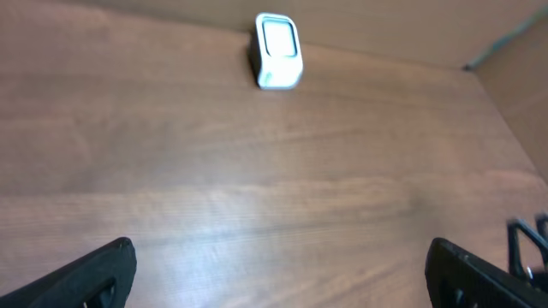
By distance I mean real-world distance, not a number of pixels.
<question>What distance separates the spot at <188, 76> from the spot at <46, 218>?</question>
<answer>12.5 inches</answer>
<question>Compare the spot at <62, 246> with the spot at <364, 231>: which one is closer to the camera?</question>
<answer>the spot at <62, 246></answer>
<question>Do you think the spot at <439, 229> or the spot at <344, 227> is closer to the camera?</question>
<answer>the spot at <344, 227></answer>
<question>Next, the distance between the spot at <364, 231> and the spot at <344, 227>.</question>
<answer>1.6 inches</answer>
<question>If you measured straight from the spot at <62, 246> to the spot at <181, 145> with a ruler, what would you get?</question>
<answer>8.1 inches</answer>
